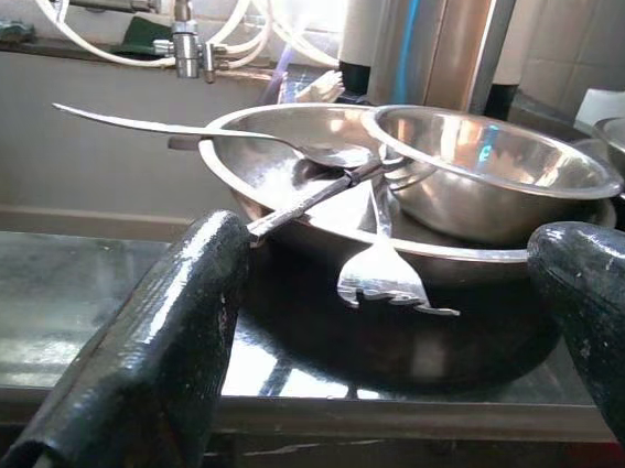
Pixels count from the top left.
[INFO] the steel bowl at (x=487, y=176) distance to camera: 0.178 metres
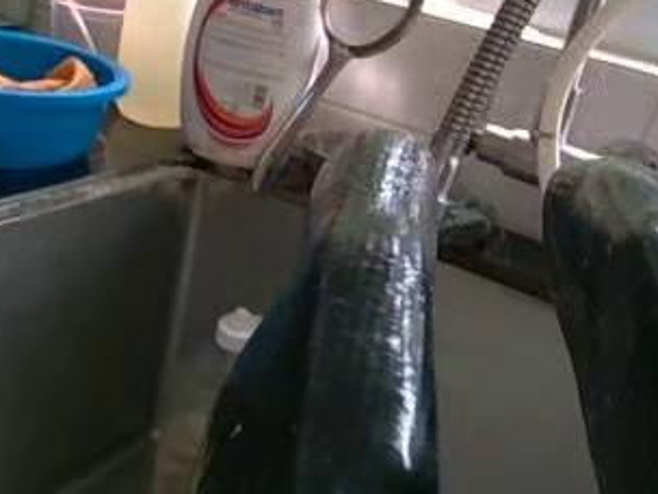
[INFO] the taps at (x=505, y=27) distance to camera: 0.348 metres
